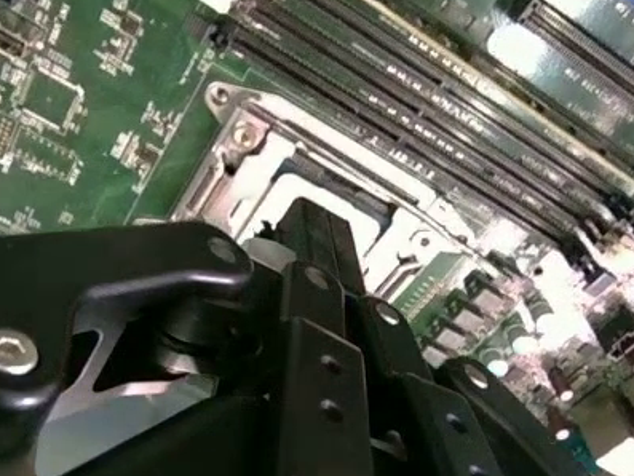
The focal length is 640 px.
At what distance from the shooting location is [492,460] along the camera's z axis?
0.287 ft

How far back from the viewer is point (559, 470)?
0.100 metres

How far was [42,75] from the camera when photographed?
192mm

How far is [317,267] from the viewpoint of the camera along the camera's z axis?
12.5 cm

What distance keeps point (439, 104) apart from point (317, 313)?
10.9 centimetres

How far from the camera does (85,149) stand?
0.204 meters

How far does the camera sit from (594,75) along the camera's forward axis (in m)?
0.188

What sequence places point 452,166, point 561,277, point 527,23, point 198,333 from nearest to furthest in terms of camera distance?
point 198,333
point 527,23
point 452,166
point 561,277

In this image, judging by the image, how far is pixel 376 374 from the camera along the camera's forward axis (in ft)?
0.346

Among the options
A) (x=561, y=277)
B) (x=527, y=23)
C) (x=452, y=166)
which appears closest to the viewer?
(x=527, y=23)

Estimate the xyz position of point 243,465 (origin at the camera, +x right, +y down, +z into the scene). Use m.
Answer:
(-0.009, 0.027, 0.075)

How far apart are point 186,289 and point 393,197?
0.396 feet

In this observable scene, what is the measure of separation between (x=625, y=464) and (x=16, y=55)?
0.249 m

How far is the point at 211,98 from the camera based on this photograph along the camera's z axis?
19.5cm

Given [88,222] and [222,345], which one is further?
[88,222]

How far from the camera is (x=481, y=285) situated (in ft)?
0.748

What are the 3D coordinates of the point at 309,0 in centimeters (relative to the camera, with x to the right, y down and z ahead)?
(-0.2, -6.5, 17.9)

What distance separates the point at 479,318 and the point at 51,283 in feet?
0.585

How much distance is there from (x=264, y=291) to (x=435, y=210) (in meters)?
0.112

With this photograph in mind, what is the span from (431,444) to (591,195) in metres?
0.150

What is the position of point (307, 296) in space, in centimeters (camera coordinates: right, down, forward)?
(-0.2, 1.0, 11.3)

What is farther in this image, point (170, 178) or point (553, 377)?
point (553, 377)
